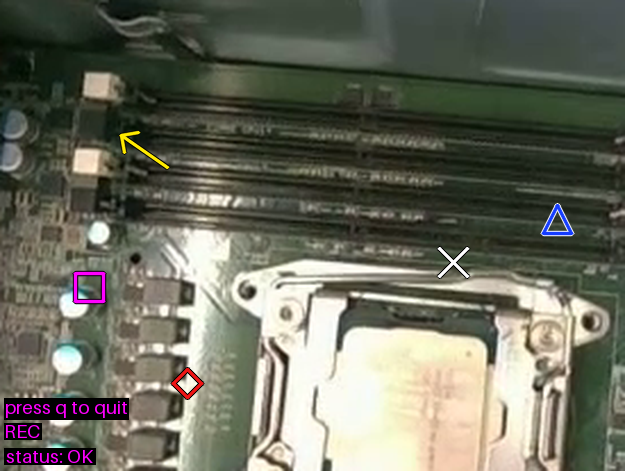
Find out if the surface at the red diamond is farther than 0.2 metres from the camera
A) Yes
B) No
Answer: A)
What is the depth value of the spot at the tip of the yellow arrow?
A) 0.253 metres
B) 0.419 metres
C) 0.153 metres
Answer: A)
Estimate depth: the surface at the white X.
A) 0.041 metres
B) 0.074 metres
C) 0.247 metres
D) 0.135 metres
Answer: C)
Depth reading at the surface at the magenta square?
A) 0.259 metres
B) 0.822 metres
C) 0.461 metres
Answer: A)
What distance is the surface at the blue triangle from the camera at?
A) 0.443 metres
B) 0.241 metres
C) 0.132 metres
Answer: B)
